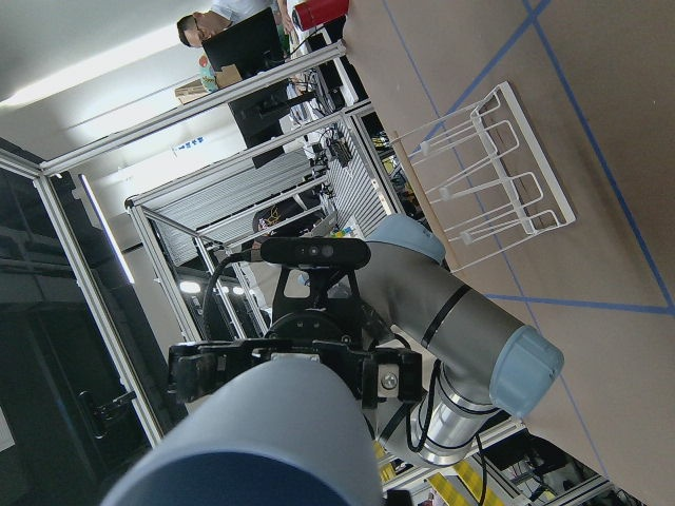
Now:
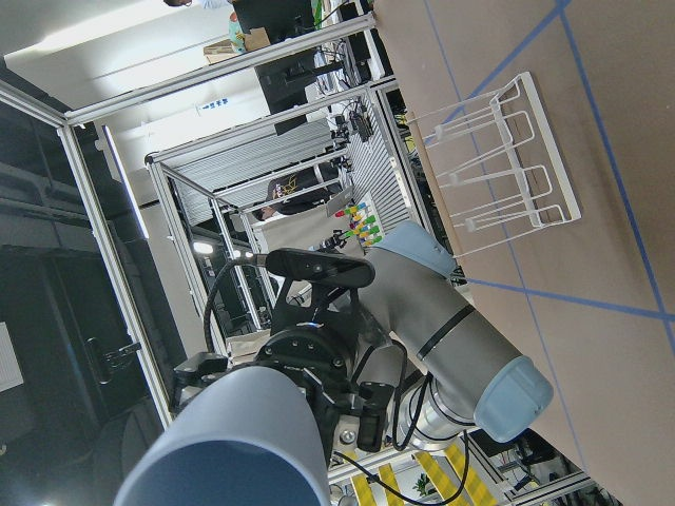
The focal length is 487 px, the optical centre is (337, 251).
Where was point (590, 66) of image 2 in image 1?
[569, 70]
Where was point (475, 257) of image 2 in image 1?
[472, 270]
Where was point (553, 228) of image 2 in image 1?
[547, 233]
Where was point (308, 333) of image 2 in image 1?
moved
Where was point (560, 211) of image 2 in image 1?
[553, 215]
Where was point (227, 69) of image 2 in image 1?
[201, 107]
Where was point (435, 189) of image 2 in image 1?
[426, 205]
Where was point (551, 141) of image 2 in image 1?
[536, 148]
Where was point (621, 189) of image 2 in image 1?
[614, 188]
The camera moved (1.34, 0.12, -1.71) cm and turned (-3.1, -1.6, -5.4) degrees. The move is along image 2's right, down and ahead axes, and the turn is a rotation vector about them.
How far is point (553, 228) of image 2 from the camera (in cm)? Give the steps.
Same point in image 1: (547, 233)
Lens distortion: small
Without the rotation = (547, 233) rotated by (3.1, 1.6, 5.4) degrees = (566, 227)
Parallax in x = 566 - 553 = 13 px
Pixels from centre = 566 - 337 = 229 px
Depth = (focal length * move right - pixels from centre * move ahead) / parallax = (487 * 1.34 - 229 * (-1.71)) / 13 = (652.58 - (-391.59)) / 13 = 1044.17 / 13 = 80.3 cm
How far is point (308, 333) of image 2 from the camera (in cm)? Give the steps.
Same point in image 1: it moved, so can't triangulate
Depth ≈ 37.4 cm
